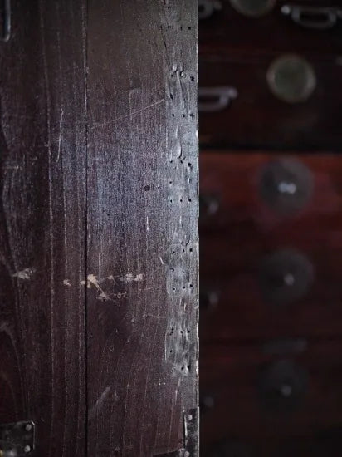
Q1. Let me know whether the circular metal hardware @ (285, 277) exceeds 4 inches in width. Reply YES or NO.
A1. NO

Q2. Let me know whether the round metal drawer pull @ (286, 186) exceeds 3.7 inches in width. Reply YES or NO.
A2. NO

